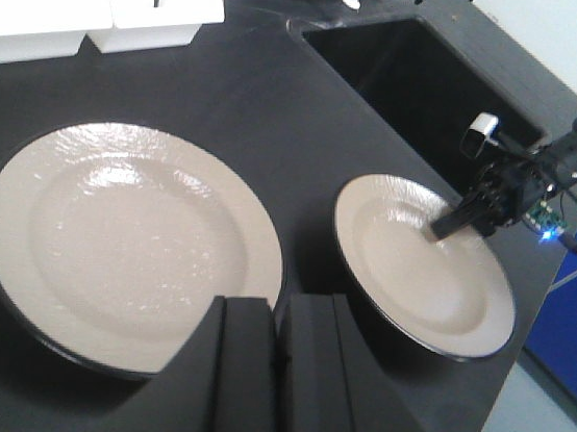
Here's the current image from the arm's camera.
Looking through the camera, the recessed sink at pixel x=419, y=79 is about 117.6 centimeters away.
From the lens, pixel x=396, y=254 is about 56.0 centimeters away.
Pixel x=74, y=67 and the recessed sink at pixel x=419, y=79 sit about 83.2 centimeters from each other.
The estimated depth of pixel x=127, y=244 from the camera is 38.3 centimeters.
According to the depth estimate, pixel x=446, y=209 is 61.8 centimeters from the camera.
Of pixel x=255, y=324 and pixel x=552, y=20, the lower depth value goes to pixel x=255, y=324.
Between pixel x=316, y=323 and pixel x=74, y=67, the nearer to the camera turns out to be pixel x=316, y=323.
